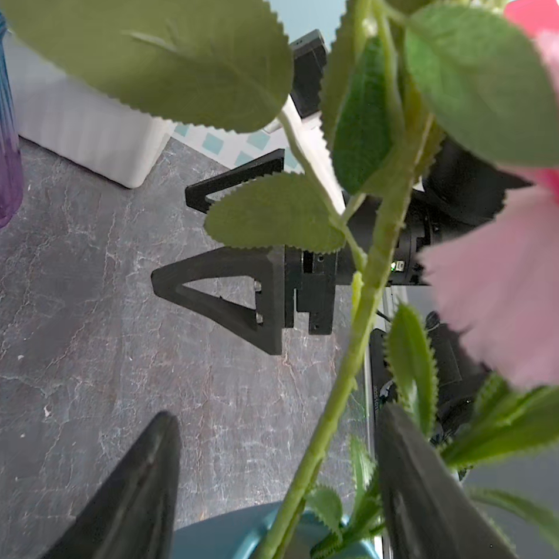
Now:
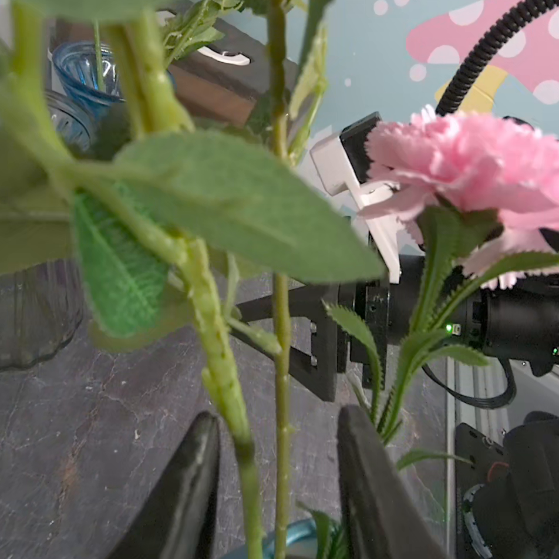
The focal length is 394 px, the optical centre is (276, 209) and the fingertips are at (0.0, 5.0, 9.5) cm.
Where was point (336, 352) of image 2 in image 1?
[283, 308]
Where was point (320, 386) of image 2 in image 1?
[267, 341]
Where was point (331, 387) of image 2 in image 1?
[278, 341]
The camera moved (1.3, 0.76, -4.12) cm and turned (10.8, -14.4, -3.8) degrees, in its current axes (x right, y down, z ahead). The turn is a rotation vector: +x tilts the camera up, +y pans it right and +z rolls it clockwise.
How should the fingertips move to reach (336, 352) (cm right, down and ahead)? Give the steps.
Match in image 1: (283, 308)
Lens distortion: small, but non-square pixels can throw off triangulation
Depth by eye ≈ 22.4 cm
Right of the camera ≈ 3.4 cm
Down from the camera ≈ 7.6 cm
From the fingertips = (right, down, depth) - fingertips = (3.4, 7.6, 22.4) - (0.0, 5.0, 9.5) = (3.4, 2.6, 12.9) cm
Would closing now pinch that exact spot? no
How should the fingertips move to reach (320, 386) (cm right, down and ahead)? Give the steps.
Match in image 1: (267, 341)
Lens distortion: small
Without the rotation = (267, 341) rotated by (-10.8, 14.4, 3.8) degrees = (359, 438)
Disparity in y = 438 - 386 = 52 px
Pixels from centre = 438 - 209 = 229 px
Depth = (focal length * move down - pixels from centre * move ahead) / disparity = (394 * 0.76 - 229 * (-4.12)) / 52 = (299.44 - (-943.48)) / 52 = 1242.92 / 52 = 23.9 cm
Right of the camera ≈ 2.7 cm
Down from the camera ≈ 10.0 cm
From the fingertips = (right, down, depth) - fingertips = (2.7, 10.0, 23.9) - (0.0, 5.0, 9.5) = (2.7, 5.0, 14.4) cm
Would closing now pinch that exact spot? no
